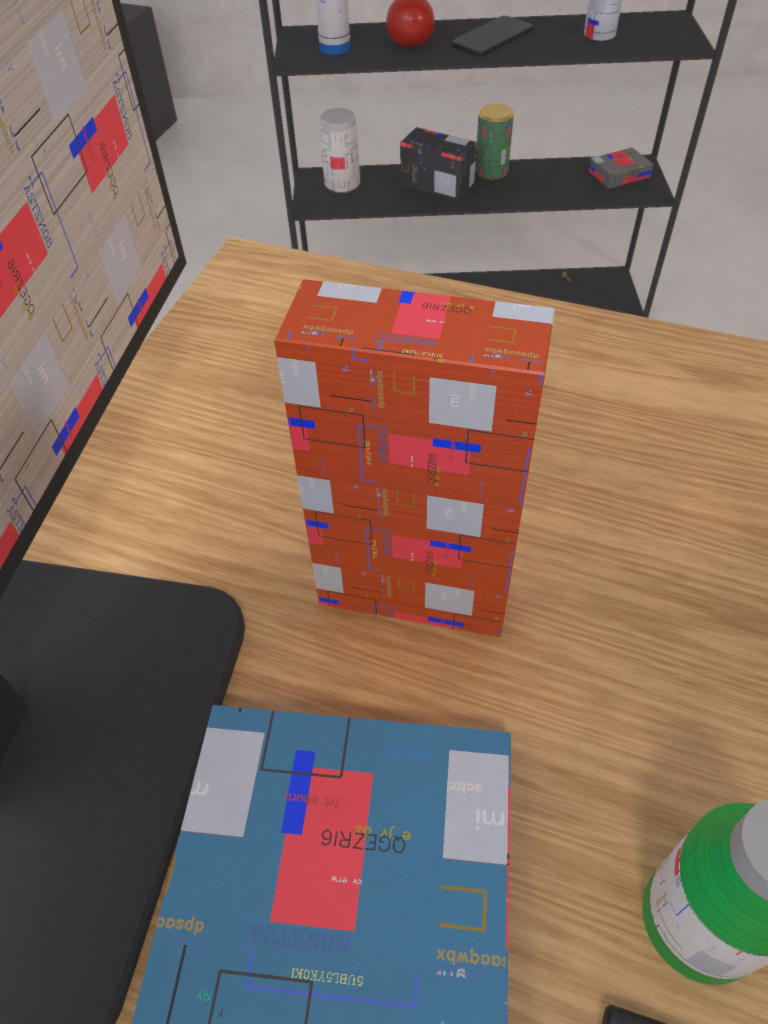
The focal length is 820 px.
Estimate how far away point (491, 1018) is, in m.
0.299
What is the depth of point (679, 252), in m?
1.895
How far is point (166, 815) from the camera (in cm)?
36.3
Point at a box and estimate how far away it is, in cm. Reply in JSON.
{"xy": [412, 445], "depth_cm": 32.4}
